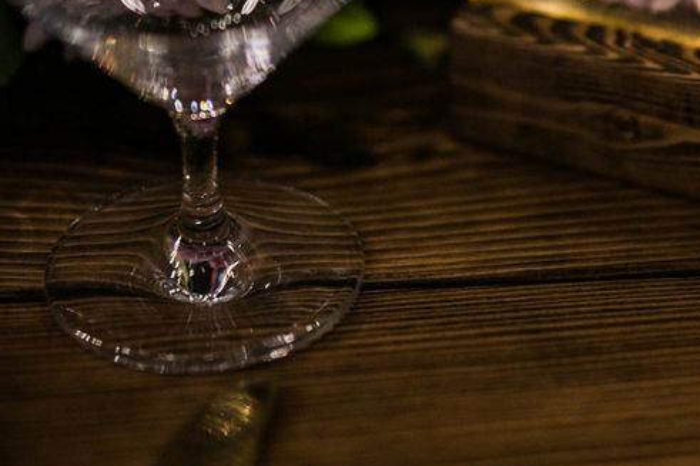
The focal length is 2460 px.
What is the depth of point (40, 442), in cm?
49.5
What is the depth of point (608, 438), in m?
0.498
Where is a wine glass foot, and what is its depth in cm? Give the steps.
Location: (206, 278)
Opposite edges: (47, 294), (362, 265)
Apparent span = √((362 - 47)² + (294 - 265)²) = 316 px
True span ≈ 7.0 cm
Distance = focal length × true span / apparent span = 2460 × 7.0 / 316 = 54.5 cm
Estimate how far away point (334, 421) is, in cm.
50.2
